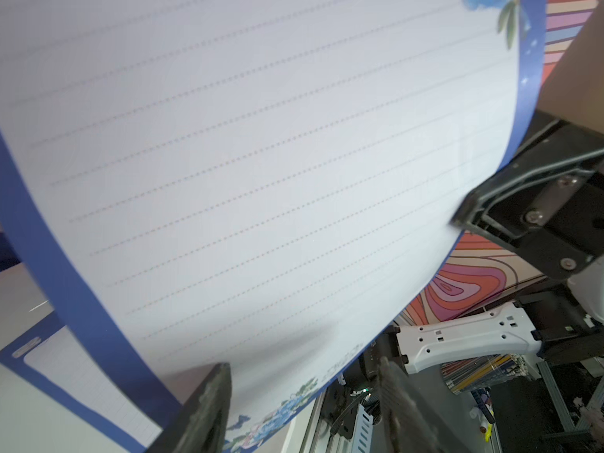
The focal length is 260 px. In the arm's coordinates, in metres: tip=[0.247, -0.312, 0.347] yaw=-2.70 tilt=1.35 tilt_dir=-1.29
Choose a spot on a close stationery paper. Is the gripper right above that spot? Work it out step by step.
Close stationery paper: pixel (225, 163)
Where the gripper would land: (254, 405)
Error right in the image ≈ -0.056 m
Error up in the image ≈ 0.019 m
Image right, in the arm's axes = (cos(yaw), sin(yaw)) = (cos(-2.70), sin(-2.70)) = (-0.904, -0.427)
Image up, in the arm's axes = (-sin(yaw), cos(yaw)) = (0.427, -0.904)
Move = error right · image right + error up · image up = -0.056 · (-0.904, -0.427) + 0.019 · (0.427, -0.904) = (0.059, 0.007) m
New position = tip + move = (0.247, -0.312) + (0.059, 0.007) = (0.306, -0.305) m
Distance to move = √(0.059² + 0.007²) = 0.059 m
Lined up (within 0.02 m)? 0.059 ≥ 0.02, so no
